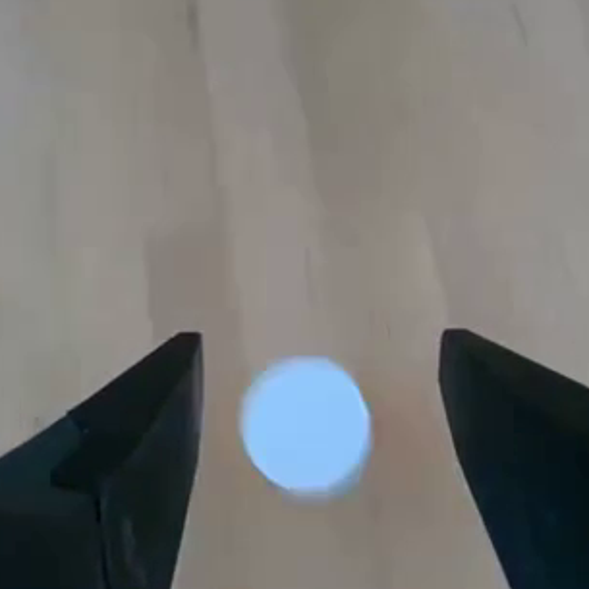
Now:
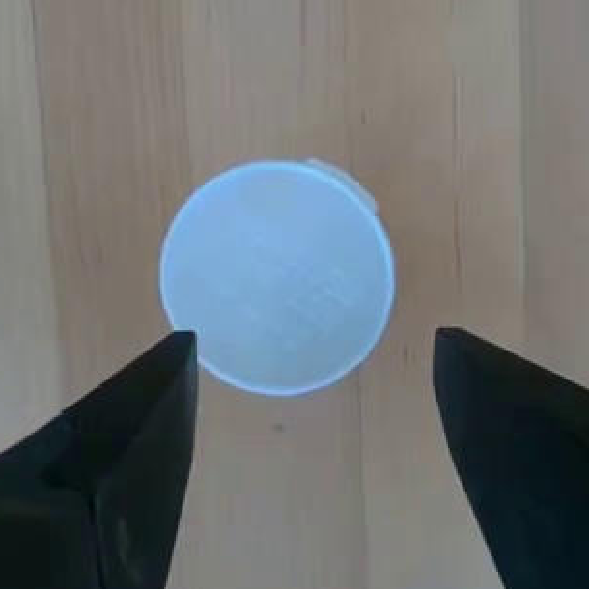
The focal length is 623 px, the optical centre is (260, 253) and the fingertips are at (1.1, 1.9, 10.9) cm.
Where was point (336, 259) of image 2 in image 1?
[333, 414]
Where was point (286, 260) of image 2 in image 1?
[307, 417]
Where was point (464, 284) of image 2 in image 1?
[417, 438]
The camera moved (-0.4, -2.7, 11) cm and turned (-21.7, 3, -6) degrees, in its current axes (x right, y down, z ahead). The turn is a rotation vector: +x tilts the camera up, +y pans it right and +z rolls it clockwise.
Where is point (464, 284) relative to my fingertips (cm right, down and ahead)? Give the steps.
Same point in image 1: (417, 438)
Lens distortion: small
With the camera's turn undone = (417, 438) rotated by (21.7, -3, 6) degrees = (370, 209)
Parallax in x = 370 − 464 = -94 px
Pixels from centre = 370 − 260 = 110 px
Depth = (focal length × move right − pixels from centre × move ahead) / parallax = (623 × (-0.4) − 110 × 11) / (-94) = (-249.2 − 1210) / (-94) = -1459.2 / (-94) = 15.5 cm
Right of the camera = (x − centre x) × depth / focal length = (464 − 260) × 15.5 / 623 = 5.1 cm
Down from the camera = (y − centre y) × depth / focal length = (284 − 253) × 15.5 / 623 = 0.8 cm
From the fingertips = (right, down, depth) − fingertips = (5.1, 0.8, 15.5) − (1.1, 1.9, 10.9) = (4.0, -1.1, 4.6) cm
Would closing now pinch that exact spot? no
